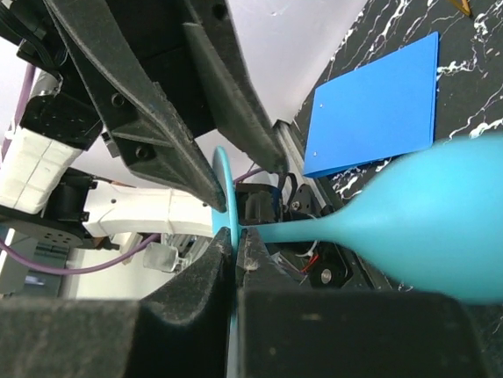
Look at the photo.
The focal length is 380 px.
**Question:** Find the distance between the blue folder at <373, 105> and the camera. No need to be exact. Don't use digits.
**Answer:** fifty-four centimetres

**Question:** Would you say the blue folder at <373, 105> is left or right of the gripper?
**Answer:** right

